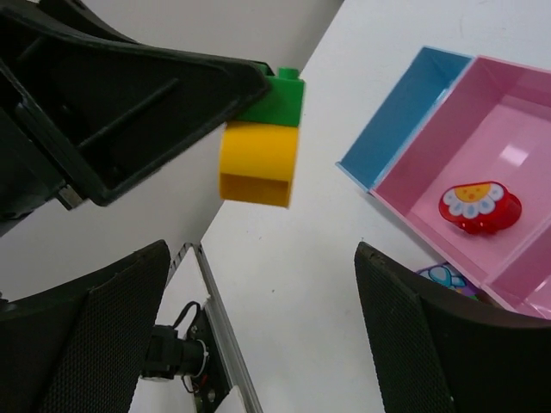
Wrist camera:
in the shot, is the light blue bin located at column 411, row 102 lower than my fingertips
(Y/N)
N
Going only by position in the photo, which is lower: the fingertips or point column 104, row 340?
point column 104, row 340
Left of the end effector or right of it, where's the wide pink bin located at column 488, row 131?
right
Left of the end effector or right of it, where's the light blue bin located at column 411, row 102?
right
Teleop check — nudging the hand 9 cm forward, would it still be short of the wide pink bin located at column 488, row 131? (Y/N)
Y
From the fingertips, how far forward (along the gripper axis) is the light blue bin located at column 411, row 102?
11 in
